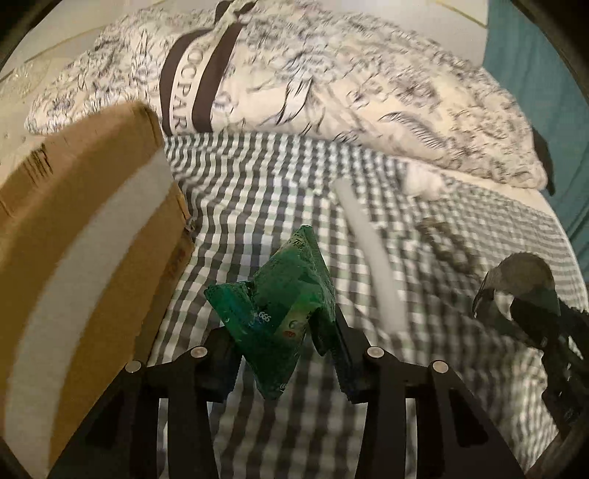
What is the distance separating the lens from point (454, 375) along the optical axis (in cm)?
5.7

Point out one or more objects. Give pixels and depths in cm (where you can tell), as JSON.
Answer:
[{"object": "crumpled green packet", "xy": [279, 313], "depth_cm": 8.8}, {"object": "open cardboard box", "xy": [85, 220]}, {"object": "checked bedsheet", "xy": [257, 192], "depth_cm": 26.1}]

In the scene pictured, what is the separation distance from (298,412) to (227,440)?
0.183 ft

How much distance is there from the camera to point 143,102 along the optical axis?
9.8 cm

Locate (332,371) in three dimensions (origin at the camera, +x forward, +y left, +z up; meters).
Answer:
(0.147, -0.033, -0.087)

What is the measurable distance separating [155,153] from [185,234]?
0.262ft

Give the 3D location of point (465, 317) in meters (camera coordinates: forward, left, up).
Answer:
(0.164, -0.175, -0.064)

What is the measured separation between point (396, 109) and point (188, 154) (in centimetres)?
33.7

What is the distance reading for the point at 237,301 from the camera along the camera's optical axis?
97 mm

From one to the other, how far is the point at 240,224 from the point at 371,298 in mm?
142

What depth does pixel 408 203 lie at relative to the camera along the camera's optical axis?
258mm

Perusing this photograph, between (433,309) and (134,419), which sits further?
(433,309)

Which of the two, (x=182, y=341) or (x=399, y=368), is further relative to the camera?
(x=182, y=341)

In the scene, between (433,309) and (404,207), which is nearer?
(433,309)

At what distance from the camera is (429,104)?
272mm

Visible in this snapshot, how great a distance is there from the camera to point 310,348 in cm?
15.9

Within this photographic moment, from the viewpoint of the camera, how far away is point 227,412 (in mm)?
127

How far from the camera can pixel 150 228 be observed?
5.05 inches
